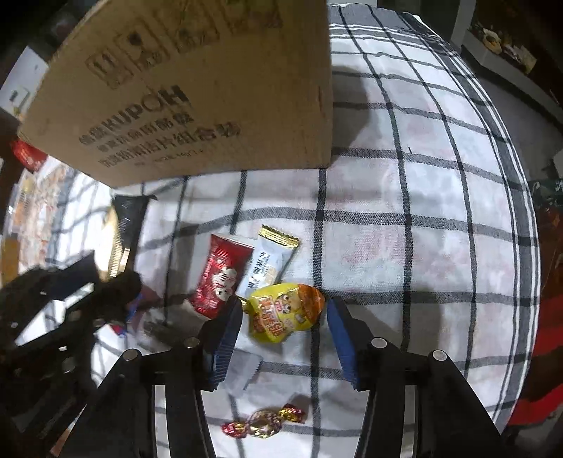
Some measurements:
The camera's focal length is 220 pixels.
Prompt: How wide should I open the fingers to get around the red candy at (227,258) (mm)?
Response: Around 24 millimetres, I'd say.

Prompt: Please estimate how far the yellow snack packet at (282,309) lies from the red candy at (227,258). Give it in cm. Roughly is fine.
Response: I'd say 5 centimetres.

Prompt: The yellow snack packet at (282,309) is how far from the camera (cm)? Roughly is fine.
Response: Somewhere near 12 centimetres.

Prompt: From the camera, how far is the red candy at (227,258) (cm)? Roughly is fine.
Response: Looks like 13 centimetres.

